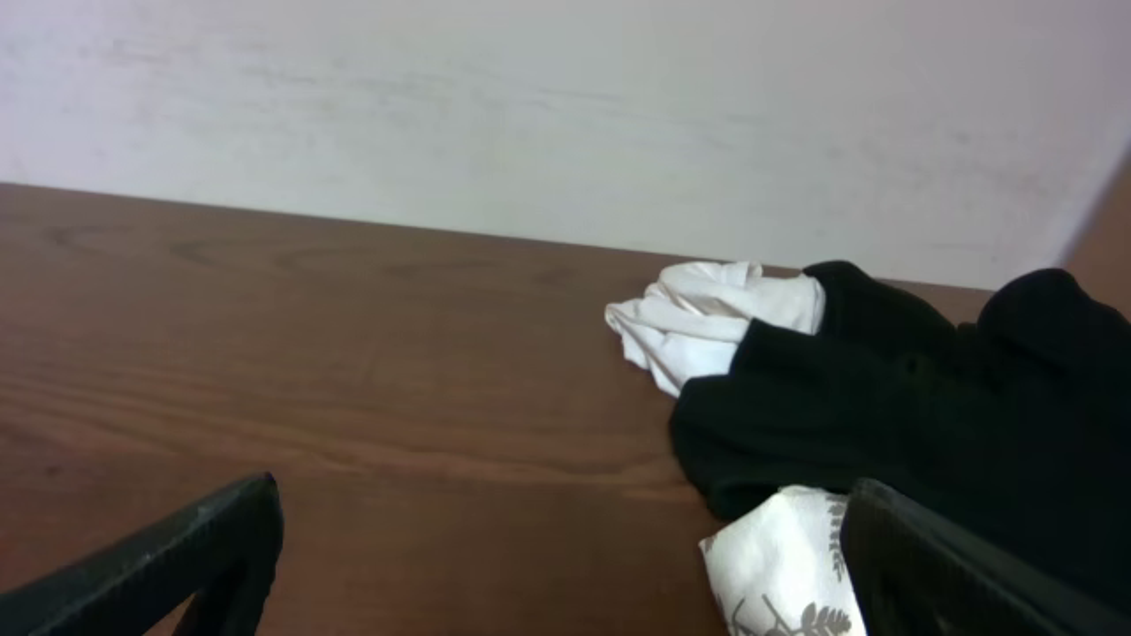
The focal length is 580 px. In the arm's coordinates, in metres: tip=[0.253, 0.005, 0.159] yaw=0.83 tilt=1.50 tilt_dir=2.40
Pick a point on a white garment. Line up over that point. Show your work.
White garment: pixel (681, 325)
Going straight down, the gripper lands: below the picture
Offset right in the picture: about 0.089 m
Offset up in the picture: about 0.281 m
Picture right, in the arm's axes = (cos(yaw), sin(yaw)) = (cos(0.83), sin(0.83)) = (0.675, 0.738)
Picture up, in the arm's axes = (-sin(yaw), cos(yaw)) = (-0.738, 0.675)
Move = offset right * picture right + offset up * picture up = 0.089 * (0.675, 0.738) + 0.281 * (-0.738, 0.675) = (-0.147, 0.255) m
Target = tip + move = (0.253, 0.005) + (-0.147, 0.255) = (0.106, 0.260) m
Length of the move = sqrt((-0.147)^2 + 0.255^2) = 0.294 m
Lined up already (within 0.02 m)? 0.294 >= 0.02, so no
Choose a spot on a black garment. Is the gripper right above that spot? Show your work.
Black garment: pixel (972, 414)
Going straight down, the gripper lands: below the picture
Offset right in the picture: about 0.252 m
Offset up in the picture: about 0.205 m
Picture right, in the arm's axes = (cos(yaw), sin(yaw)) = (cos(0.83), sin(0.83)) = (0.675, 0.738)
Picture up, in the arm's axes = (-sin(yaw), cos(yaw)) = (-0.738, 0.675)
Move = offset right * picture right + offset up * picture up = 0.252 * (0.675, 0.738) + 0.205 * (-0.738, 0.675) = (0.019, 0.324) m
Target = tip + move = (0.253, 0.005) + (0.019, 0.324) = (0.272, 0.329) m
Length of the move = sqrt(0.019^2 + 0.324^2) = 0.325 m
Lined up (within 0.02 m)? 0.325 >= 0.02, so no
